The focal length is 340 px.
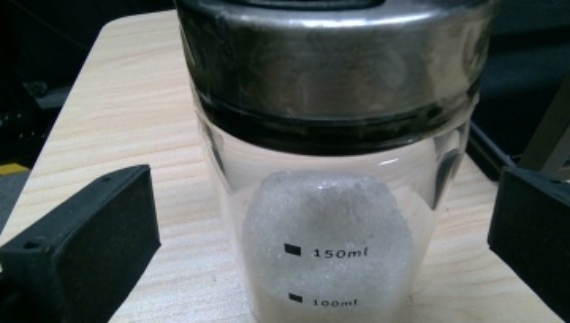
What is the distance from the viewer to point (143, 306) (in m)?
0.183

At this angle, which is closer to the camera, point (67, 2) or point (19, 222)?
point (19, 222)

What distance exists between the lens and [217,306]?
18.0 cm

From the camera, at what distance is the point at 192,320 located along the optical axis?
0.175 meters

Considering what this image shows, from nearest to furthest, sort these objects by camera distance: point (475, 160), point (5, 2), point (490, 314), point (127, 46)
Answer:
point (490, 314)
point (475, 160)
point (127, 46)
point (5, 2)

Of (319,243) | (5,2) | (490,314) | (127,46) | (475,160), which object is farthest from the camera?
(5,2)

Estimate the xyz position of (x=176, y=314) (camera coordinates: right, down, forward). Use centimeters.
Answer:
(-5.6, 7.9, 17.8)

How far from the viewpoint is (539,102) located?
0.808ft

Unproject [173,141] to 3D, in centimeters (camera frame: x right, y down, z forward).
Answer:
(-9.2, -1.6, 28.6)

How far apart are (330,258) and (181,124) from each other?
0.236 m

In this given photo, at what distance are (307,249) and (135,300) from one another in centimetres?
13.2

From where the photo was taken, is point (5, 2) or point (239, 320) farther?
point (5, 2)

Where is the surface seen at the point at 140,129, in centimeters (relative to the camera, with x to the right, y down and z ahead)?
(-12.6, -2.8, 30.1)

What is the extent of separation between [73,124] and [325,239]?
29.5 centimetres

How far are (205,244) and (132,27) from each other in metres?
0.400

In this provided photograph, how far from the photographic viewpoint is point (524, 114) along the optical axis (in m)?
0.238

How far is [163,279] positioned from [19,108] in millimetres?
1527

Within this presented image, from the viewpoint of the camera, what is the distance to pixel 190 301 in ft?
0.600

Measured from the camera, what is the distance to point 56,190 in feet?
0.807

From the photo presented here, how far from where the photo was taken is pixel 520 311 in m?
0.166

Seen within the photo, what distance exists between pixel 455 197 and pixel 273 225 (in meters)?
0.167

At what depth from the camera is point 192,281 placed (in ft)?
0.629

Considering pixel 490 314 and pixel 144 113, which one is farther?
pixel 144 113
